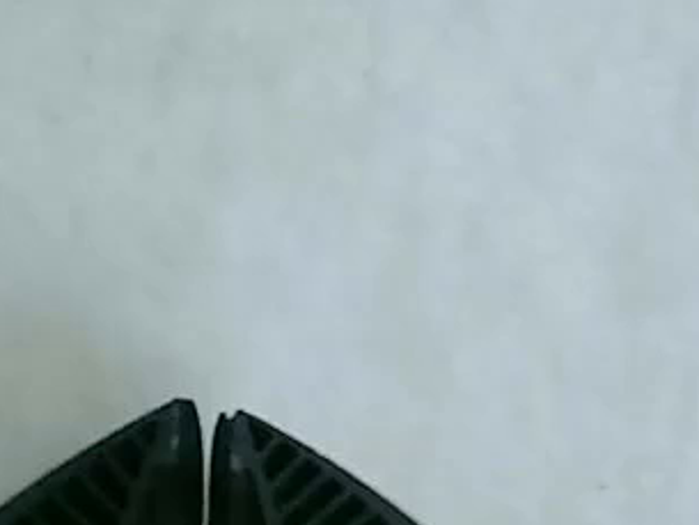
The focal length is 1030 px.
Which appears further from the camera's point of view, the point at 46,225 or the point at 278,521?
the point at 46,225

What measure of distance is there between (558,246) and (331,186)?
42 millimetres

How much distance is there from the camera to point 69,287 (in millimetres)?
168

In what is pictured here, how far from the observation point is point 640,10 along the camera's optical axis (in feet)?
0.64

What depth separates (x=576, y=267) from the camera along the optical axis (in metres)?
0.18

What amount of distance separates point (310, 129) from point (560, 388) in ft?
0.20

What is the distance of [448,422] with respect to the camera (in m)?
0.18

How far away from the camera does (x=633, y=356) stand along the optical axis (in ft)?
0.61

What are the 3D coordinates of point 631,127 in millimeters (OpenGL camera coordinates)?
(50, 24, -191)

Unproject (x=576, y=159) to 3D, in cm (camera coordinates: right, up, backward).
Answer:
(4.0, 1.8, -18.8)

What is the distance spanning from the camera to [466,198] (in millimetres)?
183

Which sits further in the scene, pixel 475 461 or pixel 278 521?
pixel 475 461

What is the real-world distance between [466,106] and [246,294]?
0.170ft

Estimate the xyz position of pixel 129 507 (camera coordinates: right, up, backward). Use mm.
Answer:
(-24, -27, -112)

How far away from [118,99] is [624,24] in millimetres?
92

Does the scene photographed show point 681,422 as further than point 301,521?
Yes

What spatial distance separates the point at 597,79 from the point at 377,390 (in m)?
0.07

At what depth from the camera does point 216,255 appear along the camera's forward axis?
0.569 feet

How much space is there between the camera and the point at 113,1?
175 millimetres

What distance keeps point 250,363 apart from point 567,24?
83 mm

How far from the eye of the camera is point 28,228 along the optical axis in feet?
0.55
